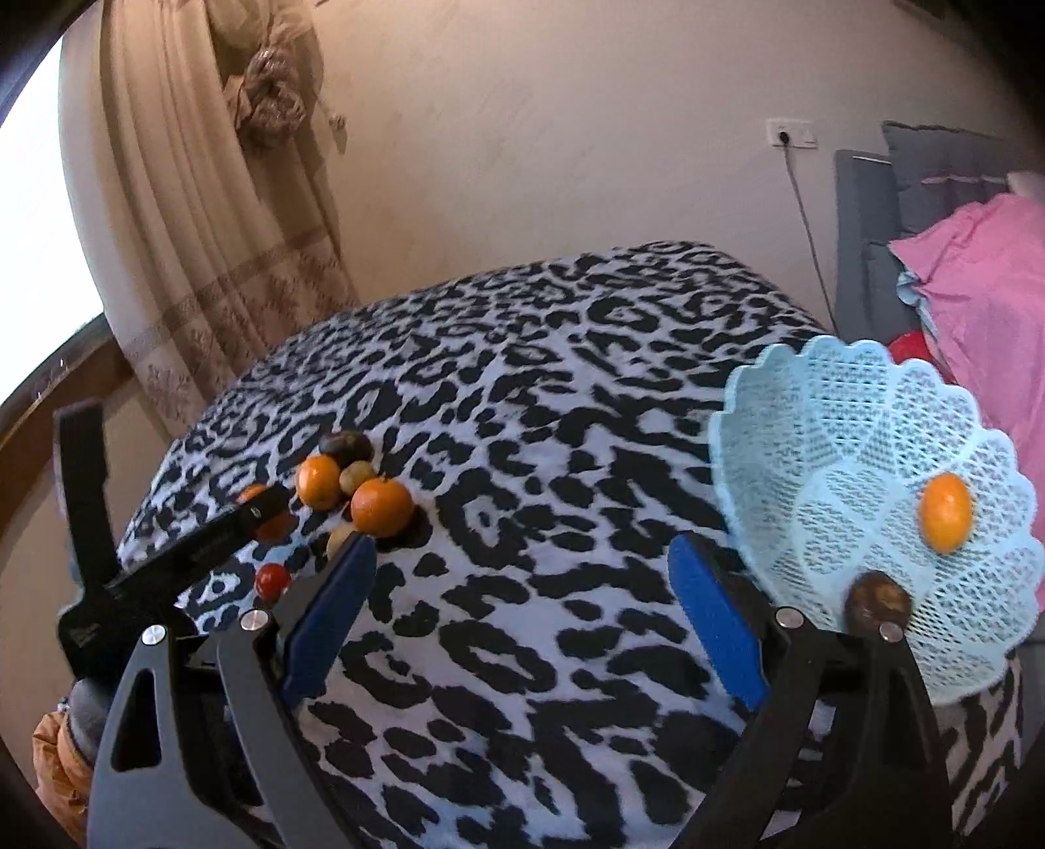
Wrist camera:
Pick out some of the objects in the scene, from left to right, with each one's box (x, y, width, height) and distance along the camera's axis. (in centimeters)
1. orange fruit: [236, 483, 57, 60]; 21.4 cm
2. red cherry tomato: [254, 563, 37, 41]; 20.6 cm
3. orange fruit: [297, 455, 45, 56]; 25.9 cm
4. dark brown round fruit: [319, 431, 55, 38]; 28.6 cm
5. small tan round fruit: [339, 460, 37, 39]; 26.5 cm
6. orange fruit: [350, 478, 65, 60]; 22.5 cm

